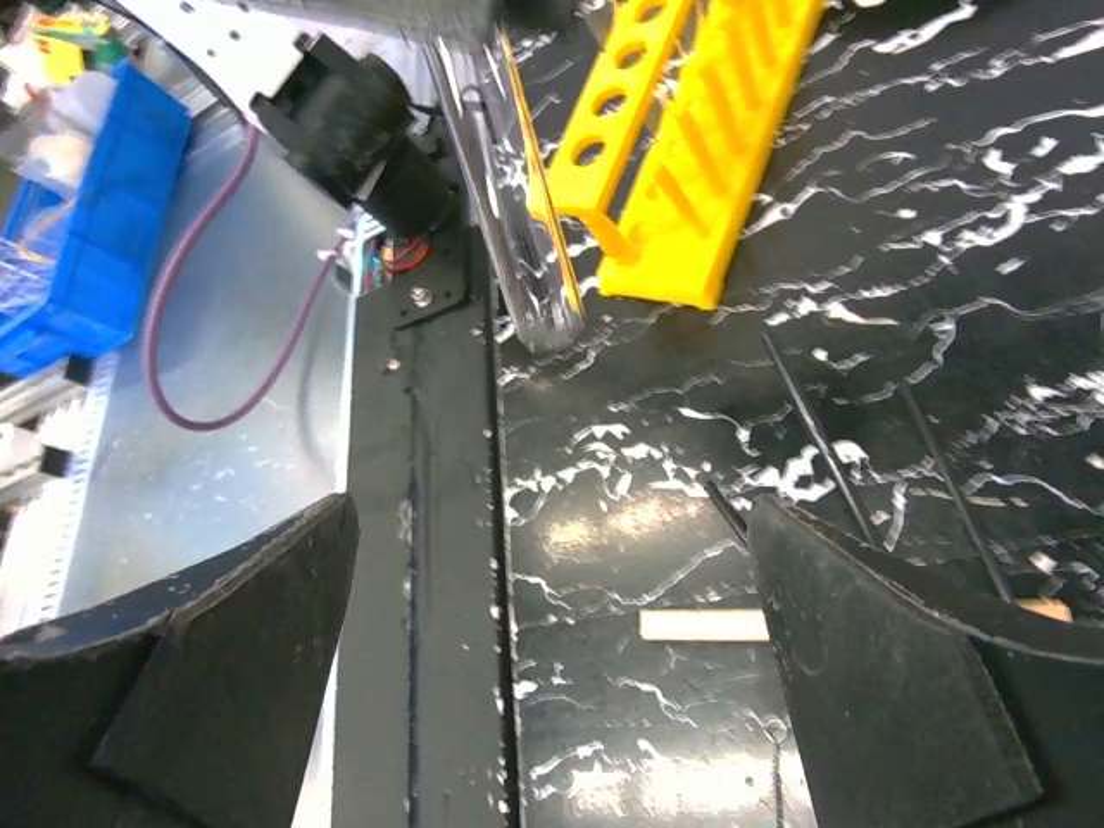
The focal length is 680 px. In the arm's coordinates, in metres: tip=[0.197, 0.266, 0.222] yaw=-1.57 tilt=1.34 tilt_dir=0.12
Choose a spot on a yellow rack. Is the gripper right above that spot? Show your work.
Yellow rack: at (668, 249)
Where the gripper would land: (750, 630)
Error right in the image ≈ -0.019 m
Error up in the image ≈ 0.220 m
Image right, in the arm's axes = (cos(yaw), sin(yaw)) = (cos(-1.57), sin(-1.57)) = (0.001, -1.000)
Image up, in the arm's axes = (-sin(yaw), cos(yaw)) = (1.000, 0.001)
Move = error right · image right + error up · image up = -0.019 · (0.001, -1.000) + 0.220 · (1.000, 0.001) = (0.220, 0.019) m
Goal = tip + move = (0.197, 0.266) + (0.220, 0.019) = (0.417, 0.285) m
Length of the move = √(0.220² + 0.019²) = 0.221 m
Lined up (within 0.02 m)? 0.221 ≥ 0.02, so no
